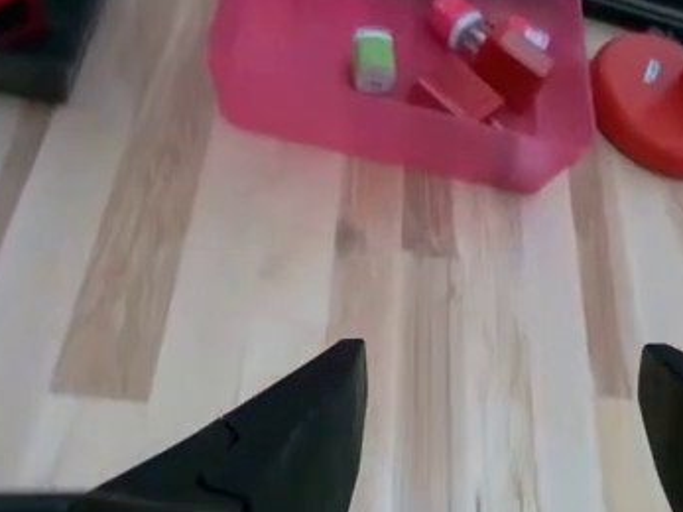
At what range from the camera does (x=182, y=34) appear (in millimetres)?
469

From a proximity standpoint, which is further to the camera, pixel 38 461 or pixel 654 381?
pixel 38 461

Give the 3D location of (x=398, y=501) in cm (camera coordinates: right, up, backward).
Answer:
(3.1, -13.2, -34.0)

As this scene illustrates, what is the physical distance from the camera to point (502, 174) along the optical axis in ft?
1.447

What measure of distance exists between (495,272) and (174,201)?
208 mm

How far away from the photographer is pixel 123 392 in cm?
34.4

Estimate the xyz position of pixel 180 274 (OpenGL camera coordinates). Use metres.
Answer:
(-0.090, -0.011, -0.382)

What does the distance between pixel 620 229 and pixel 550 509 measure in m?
0.222

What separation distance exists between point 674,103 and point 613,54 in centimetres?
6.8

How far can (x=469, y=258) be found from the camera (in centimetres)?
42.4

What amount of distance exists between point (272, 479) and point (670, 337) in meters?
0.432

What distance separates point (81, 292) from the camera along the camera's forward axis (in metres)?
0.367

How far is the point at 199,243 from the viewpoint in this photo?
39.3 cm

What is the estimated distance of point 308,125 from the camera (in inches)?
16.71

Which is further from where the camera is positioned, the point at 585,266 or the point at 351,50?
the point at 351,50

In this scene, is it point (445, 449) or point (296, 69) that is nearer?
point (445, 449)

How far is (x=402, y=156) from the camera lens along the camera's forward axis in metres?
0.440

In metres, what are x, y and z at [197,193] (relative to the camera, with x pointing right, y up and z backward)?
(-0.086, 0.038, -0.410)

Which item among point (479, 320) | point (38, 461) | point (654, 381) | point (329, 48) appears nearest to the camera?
point (654, 381)

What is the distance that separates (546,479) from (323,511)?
318 millimetres

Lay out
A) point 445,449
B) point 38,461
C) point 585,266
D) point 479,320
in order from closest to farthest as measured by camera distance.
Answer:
point 38,461 < point 445,449 < point 479,320 < point 585,266

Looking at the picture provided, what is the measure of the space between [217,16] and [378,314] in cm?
20.3

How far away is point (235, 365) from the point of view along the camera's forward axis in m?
0.361
